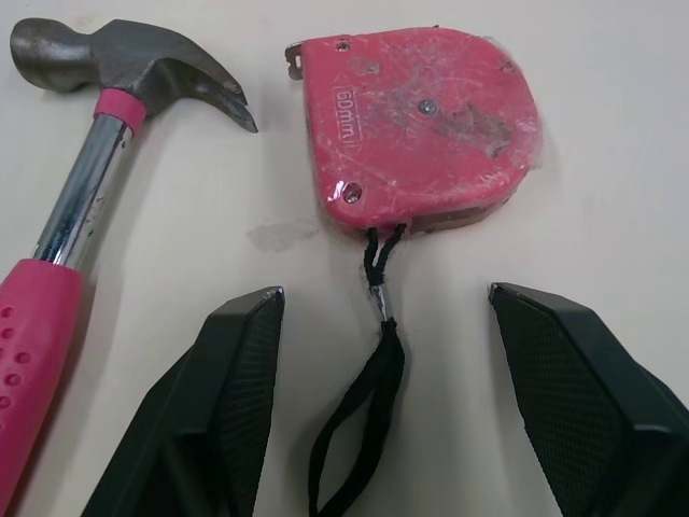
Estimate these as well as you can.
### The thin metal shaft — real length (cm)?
4.3

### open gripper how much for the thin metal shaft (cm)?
1.1

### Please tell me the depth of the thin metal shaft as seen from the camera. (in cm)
10.7

